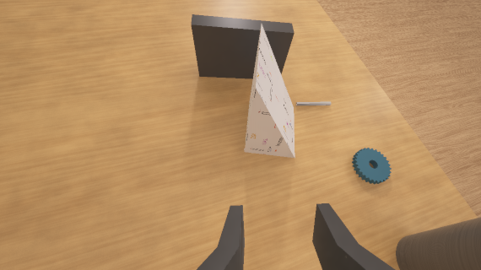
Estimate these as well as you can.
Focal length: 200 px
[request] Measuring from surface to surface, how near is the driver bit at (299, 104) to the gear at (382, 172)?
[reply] roughly 9 centimetres
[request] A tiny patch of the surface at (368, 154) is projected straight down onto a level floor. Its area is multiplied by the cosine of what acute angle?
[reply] roughly 0 degrees
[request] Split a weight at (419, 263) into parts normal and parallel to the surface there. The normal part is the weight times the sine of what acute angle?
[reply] roughly 7 degrees
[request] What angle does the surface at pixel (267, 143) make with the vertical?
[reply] roughly 0 degrees
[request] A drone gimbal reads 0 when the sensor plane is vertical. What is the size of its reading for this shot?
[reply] roughly 59 degrees
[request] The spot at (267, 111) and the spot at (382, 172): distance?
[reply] roughly 21 centimetres
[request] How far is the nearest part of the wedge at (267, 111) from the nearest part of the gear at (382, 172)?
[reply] roughly 9 centimetres
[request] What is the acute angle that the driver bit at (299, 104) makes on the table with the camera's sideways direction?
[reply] roughly 5 degrees
